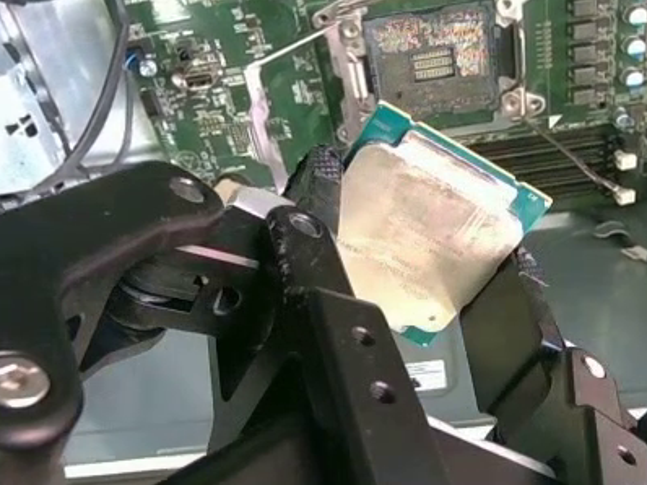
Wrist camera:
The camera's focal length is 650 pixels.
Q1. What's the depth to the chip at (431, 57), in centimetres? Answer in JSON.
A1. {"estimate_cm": 29.9}

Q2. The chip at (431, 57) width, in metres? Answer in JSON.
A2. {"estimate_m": 0.057}

